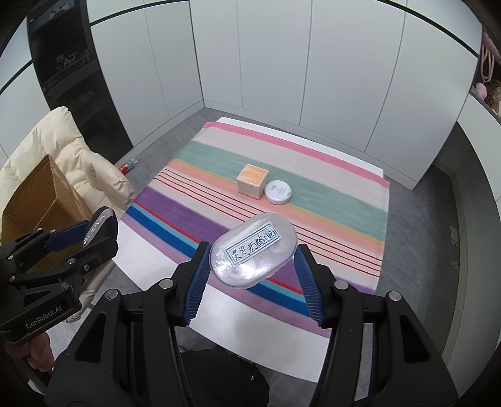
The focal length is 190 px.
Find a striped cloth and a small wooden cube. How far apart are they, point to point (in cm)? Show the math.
Striped cloth: pixel (336, 209), depth ≈ 39.2 cm
Small wooden cube: pixel (253, 178), depth ≈ 38.6 cm
Difference in the image plane ≈ 19.4 cm
Depth difference = 39.2 - 38.6 = 0.6 cm
Straight-line distance = √(difference in the image plane² + depth difference²) = √(19.4² + 0.6²) = 19.4 cm
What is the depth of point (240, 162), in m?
0.481
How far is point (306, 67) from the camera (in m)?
0.880
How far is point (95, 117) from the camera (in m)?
0.803
